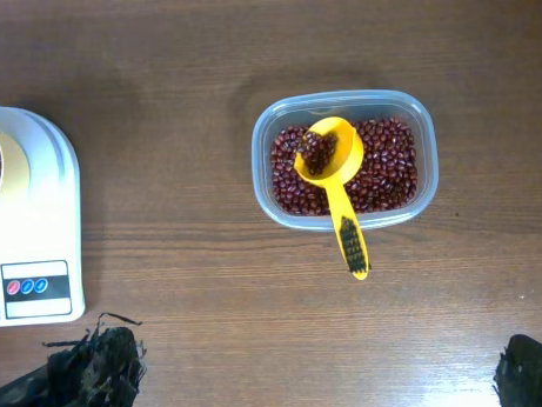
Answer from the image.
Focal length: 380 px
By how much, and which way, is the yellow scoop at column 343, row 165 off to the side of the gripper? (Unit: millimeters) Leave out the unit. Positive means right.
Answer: +16
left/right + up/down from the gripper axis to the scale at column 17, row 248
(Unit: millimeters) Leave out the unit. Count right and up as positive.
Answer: -309, -120
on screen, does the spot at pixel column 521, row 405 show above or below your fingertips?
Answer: below
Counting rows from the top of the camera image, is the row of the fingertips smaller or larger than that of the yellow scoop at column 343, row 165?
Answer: larger
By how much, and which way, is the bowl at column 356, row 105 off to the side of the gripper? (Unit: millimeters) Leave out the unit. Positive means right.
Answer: +28
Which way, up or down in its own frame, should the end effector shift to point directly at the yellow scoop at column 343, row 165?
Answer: down
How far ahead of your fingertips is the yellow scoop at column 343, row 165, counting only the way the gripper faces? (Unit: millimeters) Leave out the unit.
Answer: 246
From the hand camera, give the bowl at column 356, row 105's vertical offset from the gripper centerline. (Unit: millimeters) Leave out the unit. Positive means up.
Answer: +15
